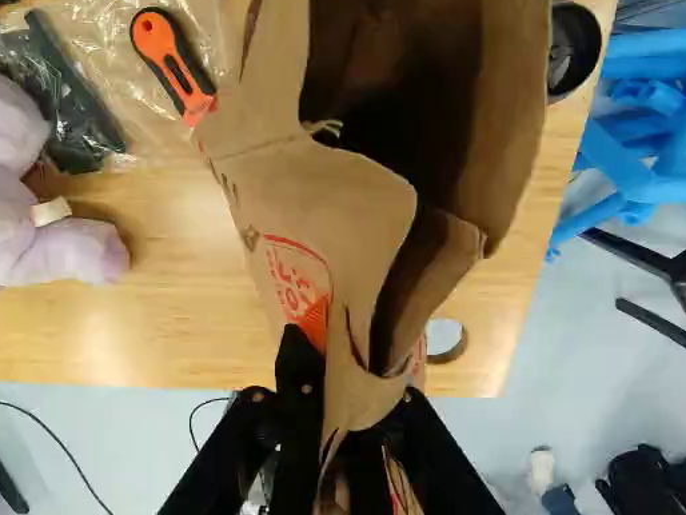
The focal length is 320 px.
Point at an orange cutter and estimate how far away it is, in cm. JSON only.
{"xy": [159, 40], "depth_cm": 29.8}
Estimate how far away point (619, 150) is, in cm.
67.7
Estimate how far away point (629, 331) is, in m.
1.294
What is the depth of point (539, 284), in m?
1.212
